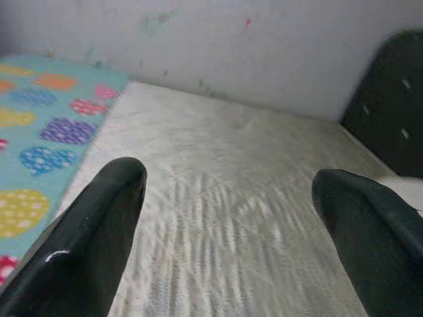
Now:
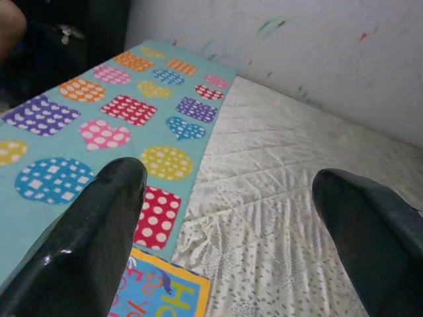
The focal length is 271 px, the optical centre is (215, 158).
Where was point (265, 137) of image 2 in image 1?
[156, 146]
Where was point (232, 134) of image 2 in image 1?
[114, 151]
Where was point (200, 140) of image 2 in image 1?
[67, 169]
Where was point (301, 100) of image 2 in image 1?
[205, 94]
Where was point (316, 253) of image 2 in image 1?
[202, 275]
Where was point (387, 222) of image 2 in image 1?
on the gripper
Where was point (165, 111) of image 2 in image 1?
[21, 143]
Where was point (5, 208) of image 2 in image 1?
out of view
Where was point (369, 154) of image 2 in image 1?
[275, 139]
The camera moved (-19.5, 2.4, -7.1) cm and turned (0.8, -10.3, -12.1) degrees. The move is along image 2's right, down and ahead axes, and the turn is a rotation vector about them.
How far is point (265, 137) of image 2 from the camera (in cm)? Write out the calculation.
Match in image 1: (156, 146)
Lens distortion: small
With the camera's turn undone = (156, 146) rotated by (-0.8, 10.3, 12.1) degrees = (209, 143)
Parallax in x = 209 - 265 = -56 px
Pixels from centre = 209 - 215 = -6 px
Depth = (focal length * move right - pixels from centre * move ahead) / parallax = (271 * (-19.5) - (-6) * (-7.1)) / (-56) = (-5284.5 - 42.6) / (-56) = -5327.1 / (-56) = 95.1 cm
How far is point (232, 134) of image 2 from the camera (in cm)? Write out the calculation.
Match in image 1: (114, 151)
Lens distortion: small
With the camera's turn undone = (114, 151) rotated by (-0.8, 10.3, 12.1) degrees = (169, 140)
Parallax in x = 169 - 232 = -63 px
Pixels from centre = 169 - 215 = -46 px
Depth = (focal length * move right - pixels from centre * move ahead) / parallax = (271 * (-19.5) - (-46) * (-7.1)) / (-63) = (-5284.5 - 326.6) / (-63) = -5611.1 / (-63) = 89.1 cm
